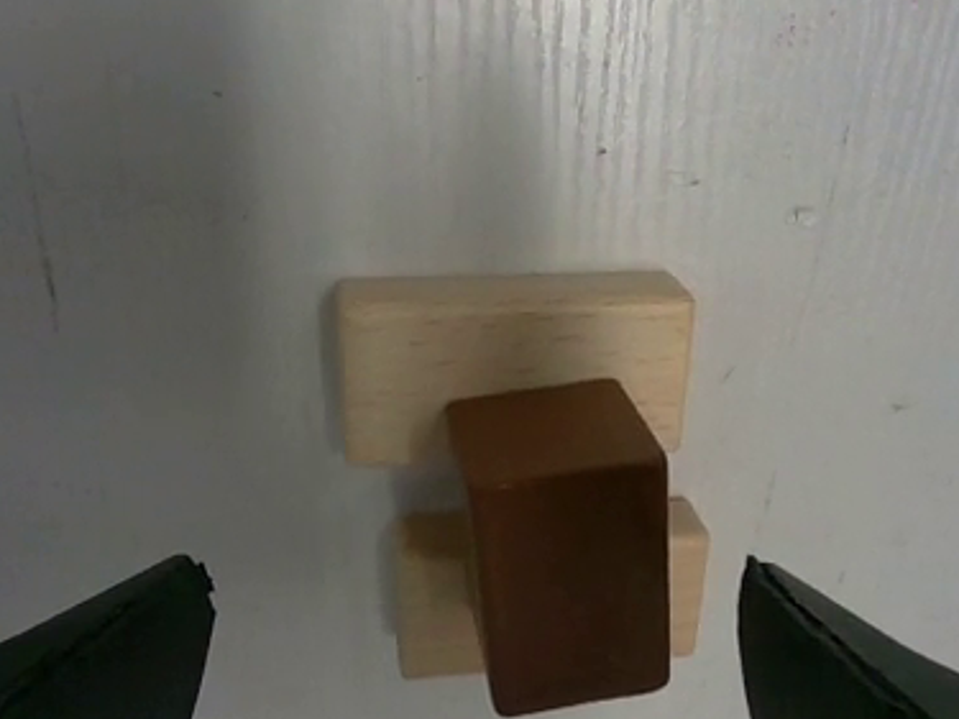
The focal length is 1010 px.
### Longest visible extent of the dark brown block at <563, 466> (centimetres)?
5.1 centimetres

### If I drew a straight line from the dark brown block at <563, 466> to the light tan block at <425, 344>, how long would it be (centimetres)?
3.5 centimetres

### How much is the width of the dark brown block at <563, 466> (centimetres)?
2.9 centimetres

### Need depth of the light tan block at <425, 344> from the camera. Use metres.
0.163 metres

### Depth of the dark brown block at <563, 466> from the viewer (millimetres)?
145 millimetres

